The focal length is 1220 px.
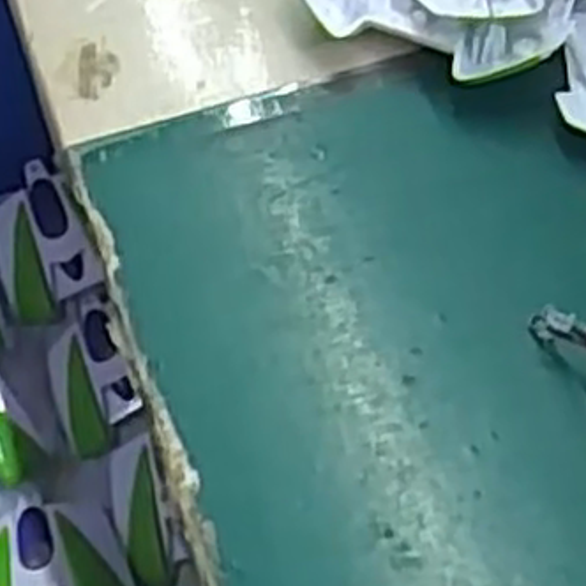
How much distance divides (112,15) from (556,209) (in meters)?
0.174

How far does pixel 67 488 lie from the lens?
762mm

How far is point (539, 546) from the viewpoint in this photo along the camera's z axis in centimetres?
33.6

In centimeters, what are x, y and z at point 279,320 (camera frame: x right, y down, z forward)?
(-0.4, 0.8, 37.6)

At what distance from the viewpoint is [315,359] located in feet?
1.215

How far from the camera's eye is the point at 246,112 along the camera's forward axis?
0.421 m

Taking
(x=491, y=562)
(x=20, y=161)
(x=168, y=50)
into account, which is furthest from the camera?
(x=20, y=161)

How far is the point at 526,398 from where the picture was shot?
0.361 metres

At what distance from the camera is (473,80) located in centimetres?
40.6

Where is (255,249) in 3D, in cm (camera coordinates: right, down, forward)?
(-1.2, -1.4, 39.0)

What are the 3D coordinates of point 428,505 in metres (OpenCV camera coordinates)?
(0.038, 0.060, 0.345)

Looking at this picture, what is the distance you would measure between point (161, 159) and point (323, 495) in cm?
13.0

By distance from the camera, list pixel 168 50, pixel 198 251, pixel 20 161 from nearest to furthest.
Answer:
pixel 198 251 → pixel 168 50 → pixel 20 161

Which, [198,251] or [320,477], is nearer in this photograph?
[320,477]

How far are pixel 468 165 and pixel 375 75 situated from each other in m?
0.050

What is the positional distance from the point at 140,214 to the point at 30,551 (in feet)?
1.252

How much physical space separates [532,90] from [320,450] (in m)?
0.143

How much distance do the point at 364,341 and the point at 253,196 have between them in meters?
0.064

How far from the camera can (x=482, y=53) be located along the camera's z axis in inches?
16.21

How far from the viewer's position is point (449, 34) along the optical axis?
0.415 meters

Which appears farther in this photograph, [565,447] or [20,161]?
[20,161]

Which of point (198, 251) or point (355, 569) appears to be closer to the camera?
point (355, 569)

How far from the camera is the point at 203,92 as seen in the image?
0.426m
